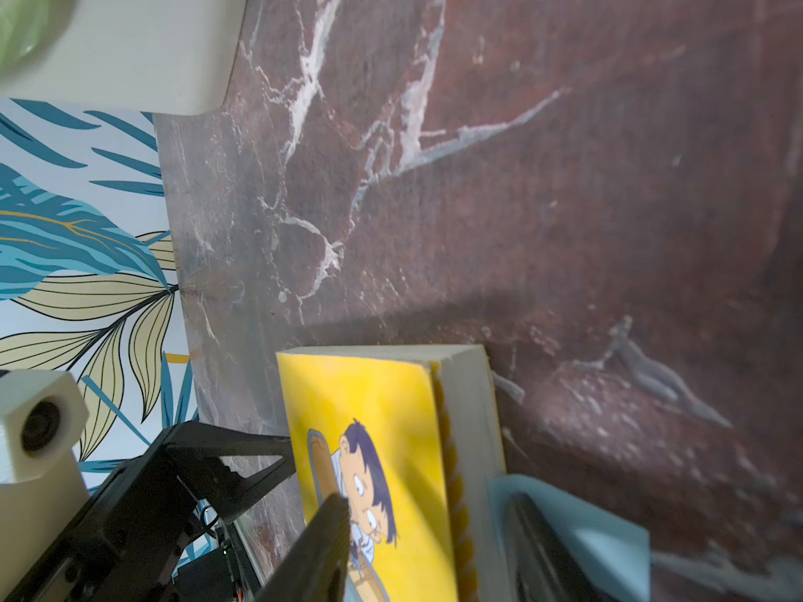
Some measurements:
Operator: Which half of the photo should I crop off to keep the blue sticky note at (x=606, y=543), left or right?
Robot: left
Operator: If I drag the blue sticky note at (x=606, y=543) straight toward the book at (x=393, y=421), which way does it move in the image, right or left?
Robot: left
